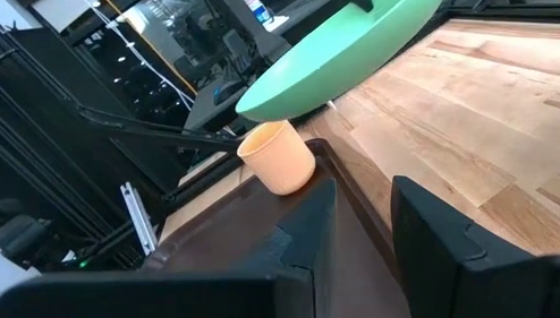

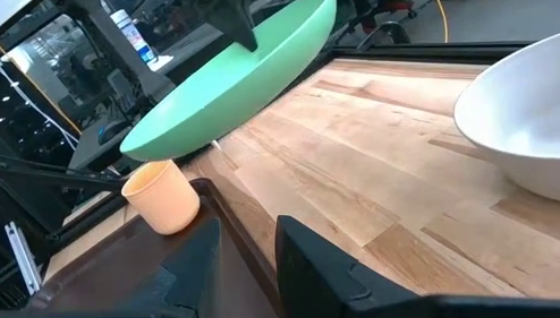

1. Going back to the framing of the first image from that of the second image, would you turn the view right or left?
left
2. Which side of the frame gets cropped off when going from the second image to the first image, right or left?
right
